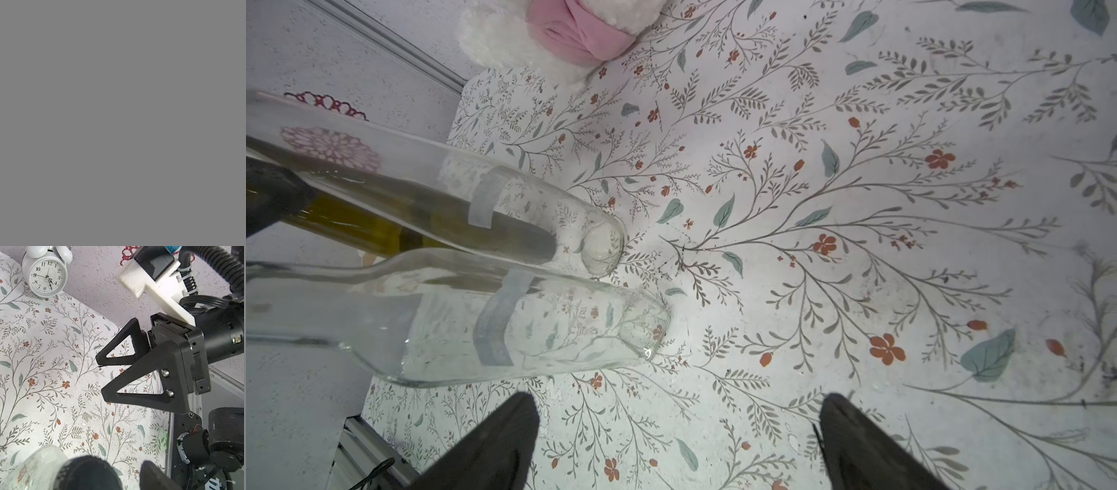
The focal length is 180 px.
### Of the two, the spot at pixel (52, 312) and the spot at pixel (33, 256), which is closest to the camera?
the spot at pixel (33, 256)

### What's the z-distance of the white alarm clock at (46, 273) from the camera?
41.8 cm

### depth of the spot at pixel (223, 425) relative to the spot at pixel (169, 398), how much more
19.4 cm

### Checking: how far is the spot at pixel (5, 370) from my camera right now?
31.6 cm

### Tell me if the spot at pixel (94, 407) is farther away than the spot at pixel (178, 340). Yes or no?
yes

